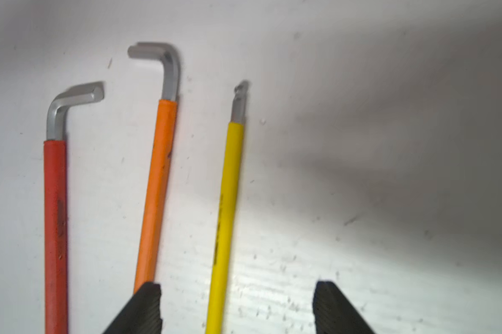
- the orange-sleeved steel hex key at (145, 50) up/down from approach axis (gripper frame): up 5.0 cm
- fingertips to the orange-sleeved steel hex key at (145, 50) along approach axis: 12.7 cm
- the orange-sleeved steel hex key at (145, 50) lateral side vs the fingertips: left
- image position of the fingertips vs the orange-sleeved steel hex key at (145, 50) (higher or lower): lower
